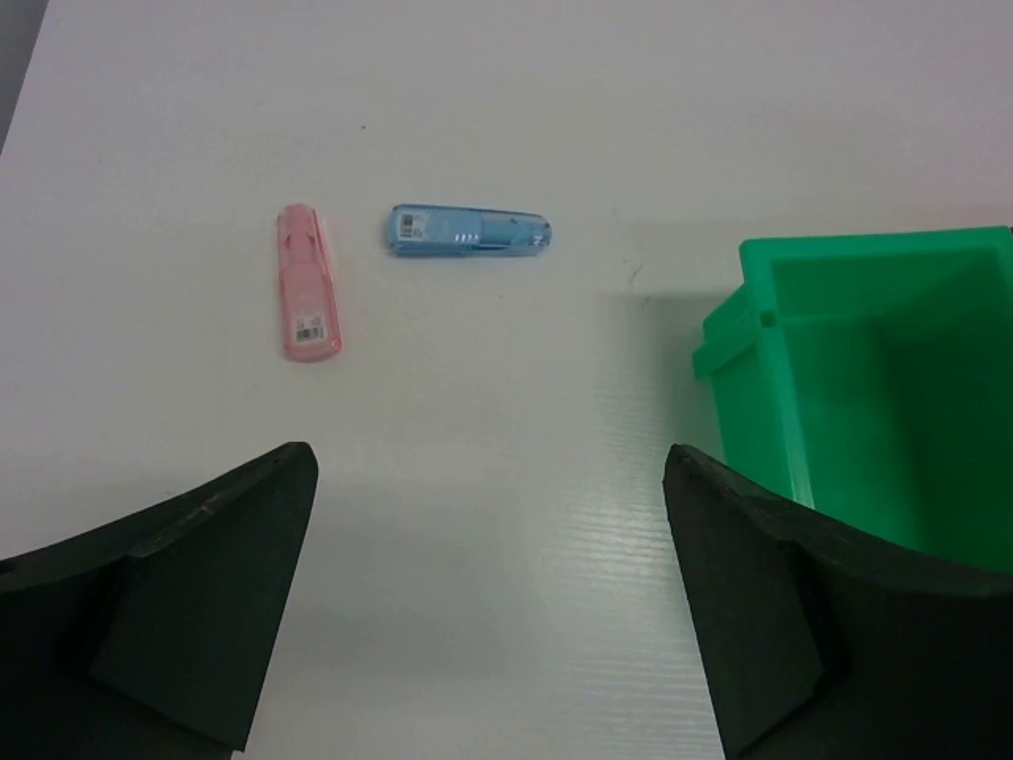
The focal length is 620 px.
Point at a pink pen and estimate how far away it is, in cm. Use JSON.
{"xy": [304, 268], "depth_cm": 31.0}
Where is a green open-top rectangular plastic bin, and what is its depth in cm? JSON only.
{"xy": [857, 360], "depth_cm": 31.9}
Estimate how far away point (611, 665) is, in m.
0.279
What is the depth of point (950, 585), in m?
0.063
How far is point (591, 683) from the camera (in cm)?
27.7
